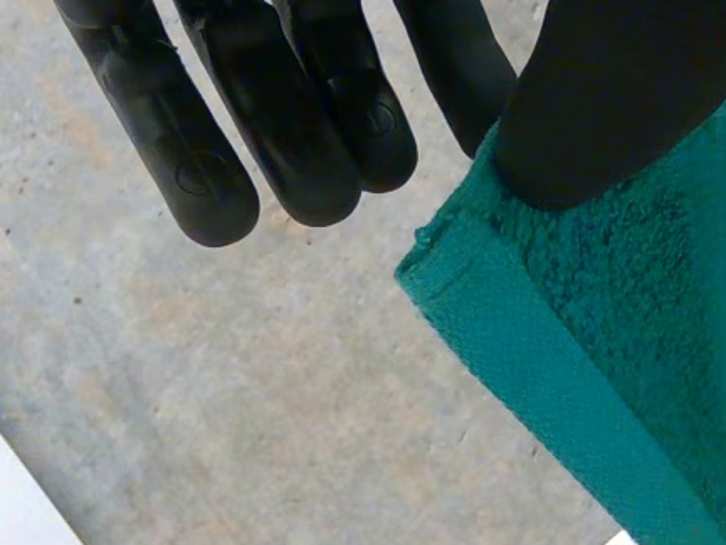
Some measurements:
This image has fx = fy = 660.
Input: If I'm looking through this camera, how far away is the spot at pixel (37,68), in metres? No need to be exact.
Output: roughly 0.63 metres
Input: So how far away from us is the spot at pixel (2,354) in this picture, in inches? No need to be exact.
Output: roughly 25 inches
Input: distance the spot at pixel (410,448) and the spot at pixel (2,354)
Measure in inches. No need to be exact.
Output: roughly 15 inches
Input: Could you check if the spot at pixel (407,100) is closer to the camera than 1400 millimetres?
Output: yes
